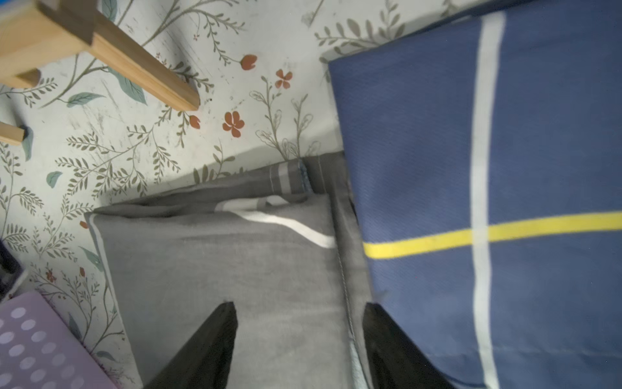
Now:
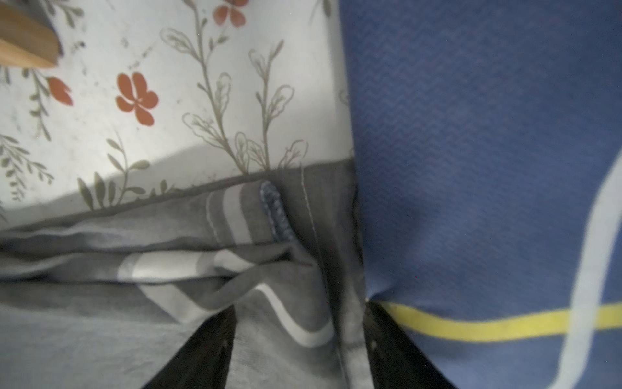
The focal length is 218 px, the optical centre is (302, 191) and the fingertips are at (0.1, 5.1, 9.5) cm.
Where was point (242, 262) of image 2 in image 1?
[283, 200]
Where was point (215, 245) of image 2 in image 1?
[270, 193]
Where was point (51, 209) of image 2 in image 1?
[174, 187]
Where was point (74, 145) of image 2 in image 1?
[196, 150]
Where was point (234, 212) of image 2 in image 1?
[284, 174]
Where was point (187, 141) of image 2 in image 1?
[256, 144]
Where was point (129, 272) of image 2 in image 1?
[221, 207]
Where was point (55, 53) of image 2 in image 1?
[197, 103]
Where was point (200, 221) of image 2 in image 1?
[265, 179]
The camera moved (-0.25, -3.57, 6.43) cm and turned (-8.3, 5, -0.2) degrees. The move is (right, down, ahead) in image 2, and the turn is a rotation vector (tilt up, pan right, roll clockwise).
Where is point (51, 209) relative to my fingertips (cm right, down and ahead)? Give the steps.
Same point in image 1: (174, 187)
Lens distortion: small
With the camera's turn undone = (174, 187) rotated by (8.3, -5, 0.2) degrees = (145, 153)
Parallax in x = 145 - 51 = 94 px
Pixels from centre = 145 - 302 = -157 px
Depth = (focal length · move right - pixels from centre · move ahead) / parallax = (218 · (-0.25) - (-157) · 6.43) / 94 = (-54.5 - (-1009.51)) / 94 = 955.01 / 94 = 10.2 cm
Right of the camera = (x - centre x) · depth / focal length = (51 - 302) · 10.2 / 218 = -11.7 cm
Down from the camera = (y - centre y) · depth / focal length = (209 - 191) · 10.2 / 218 = 0.8 cm
Offset = (right, down, depth) - fingertips = (-11.7, 0.8, 10.2) - (0.1, 5.1, 9.5) = (-11.8, -4.3, 0.7) cm
Between the fingers? no
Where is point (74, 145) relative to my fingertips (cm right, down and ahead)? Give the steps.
Same point in image 1: (196, 150)
Lens distortion: small
With the camera's turn undone = (196, 150) rotated by (8.3, -5, 0.2) degrees = (167, 113)
Parallax in x = 167 - 74 = 93 px
Pixels from centre = 167 - 302 = -135 px
Depth = (focal length · move right - pixels from centre · move ahead) / parallax = (218 · (-0.25) - (-135) · 6.43) / 93 = (-54.5 - (-868.05)) / 93 = 813.55 / 93 = 8.7 cm
Right of the camera ≈ -9.1 cm
Down from the camera ≈ -1.7 cm
Offset = (right, down, depth) - fingertips = (-9.1, -1.7, 8.7) - (0.1, 5.1, 9.5) = (-9.2, -6.8, -0.8) cm
Between the fingers? no
